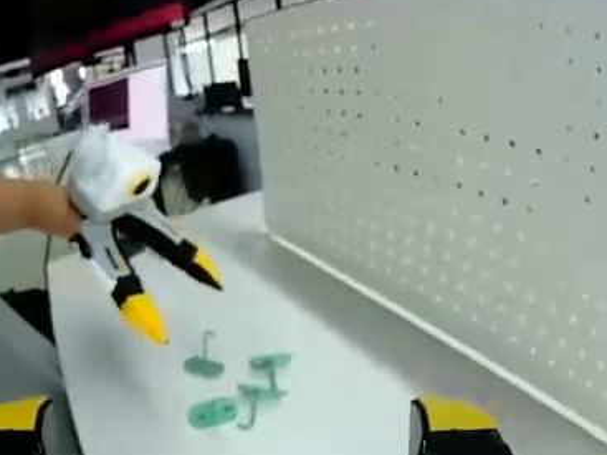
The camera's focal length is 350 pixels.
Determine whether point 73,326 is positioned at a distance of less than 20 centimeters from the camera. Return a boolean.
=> false
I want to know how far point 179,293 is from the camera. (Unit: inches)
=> 18.3 inches
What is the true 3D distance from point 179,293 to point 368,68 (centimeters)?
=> 38.0 centimeters
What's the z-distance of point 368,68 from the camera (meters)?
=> 0.347 meters
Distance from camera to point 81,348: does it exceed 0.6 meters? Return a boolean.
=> false
